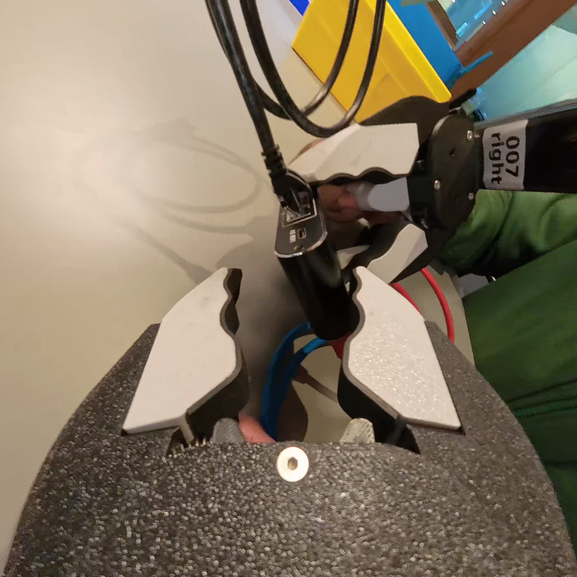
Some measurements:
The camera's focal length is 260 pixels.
> Tell me the distance between the camera and the point at column 31, row 105. In metres, please. Format: JSON
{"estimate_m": 0.139}
> What depth does the camera see the point at column 564, row 164 at, in metres? Format: JSON
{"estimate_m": 0.130}
> I need to know which is nearer the camera, the point at column 24, row 238 or the point at column 133, row 396. Format: JSON
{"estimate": "point at column 133, row 396"}
> Find the depth of the point at column 307, row 169. In metres, please. Format: JSON
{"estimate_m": 0.125}
> Estimate the camera's range to the point at column 256, row 408. In metres, please. Format: JSON
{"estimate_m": 0.144}
